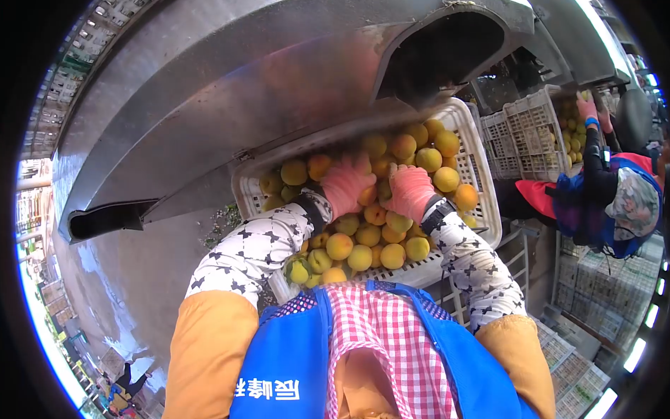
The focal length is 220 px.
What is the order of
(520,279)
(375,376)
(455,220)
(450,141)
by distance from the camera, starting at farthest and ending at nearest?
(520,279), (450,141), (455,220), (375,376)

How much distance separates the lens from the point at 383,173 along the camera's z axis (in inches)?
18.42

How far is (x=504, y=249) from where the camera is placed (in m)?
1.27

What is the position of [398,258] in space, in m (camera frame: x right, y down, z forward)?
(0.144, 0.112, 0.474)

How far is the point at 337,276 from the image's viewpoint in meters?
0.48

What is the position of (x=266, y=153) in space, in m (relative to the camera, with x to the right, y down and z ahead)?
(-0.131, -0.107, 0.391)

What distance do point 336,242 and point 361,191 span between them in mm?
125

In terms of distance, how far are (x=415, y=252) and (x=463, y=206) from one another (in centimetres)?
16.2

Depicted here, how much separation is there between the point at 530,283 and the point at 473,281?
1970 mm

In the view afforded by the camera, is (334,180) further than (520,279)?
No

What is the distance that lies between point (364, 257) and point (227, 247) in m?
0.31

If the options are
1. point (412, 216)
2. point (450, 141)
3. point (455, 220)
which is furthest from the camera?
point (450, 141)

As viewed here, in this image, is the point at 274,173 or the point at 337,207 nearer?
the point at 337,207

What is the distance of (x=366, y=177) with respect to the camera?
437 millimetres

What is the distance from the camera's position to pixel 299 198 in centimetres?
36.8

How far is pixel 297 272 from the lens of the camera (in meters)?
0.46

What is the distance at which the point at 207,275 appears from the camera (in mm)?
213

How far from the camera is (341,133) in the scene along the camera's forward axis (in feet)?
1.33

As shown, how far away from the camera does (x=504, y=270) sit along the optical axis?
10.31 inches

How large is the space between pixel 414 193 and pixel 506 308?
255mm

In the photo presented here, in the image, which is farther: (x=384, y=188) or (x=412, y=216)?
(x=384, y=188)

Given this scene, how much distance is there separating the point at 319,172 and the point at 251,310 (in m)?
0.30

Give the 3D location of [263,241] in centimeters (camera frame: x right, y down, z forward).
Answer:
(-9.7, 4.3, 28.2)
